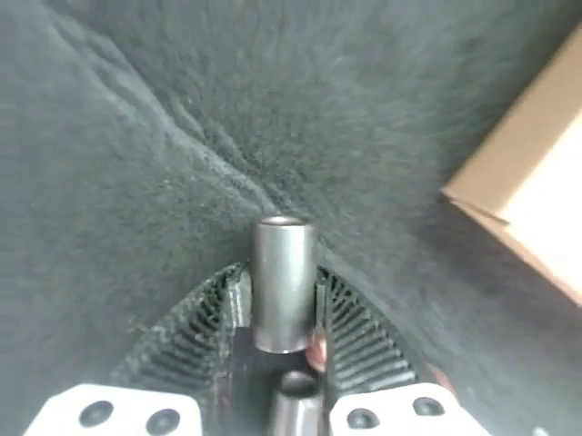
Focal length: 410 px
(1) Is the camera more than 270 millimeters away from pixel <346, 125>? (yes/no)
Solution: no
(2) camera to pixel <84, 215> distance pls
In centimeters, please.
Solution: 15.7 centimeters
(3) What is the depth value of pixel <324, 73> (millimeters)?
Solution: 142 millimeters
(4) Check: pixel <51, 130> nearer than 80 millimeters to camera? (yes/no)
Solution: no
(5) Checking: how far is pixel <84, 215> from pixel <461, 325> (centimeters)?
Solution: 14.8 centimeters
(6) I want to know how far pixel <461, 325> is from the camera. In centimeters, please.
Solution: 15.7 centimeters
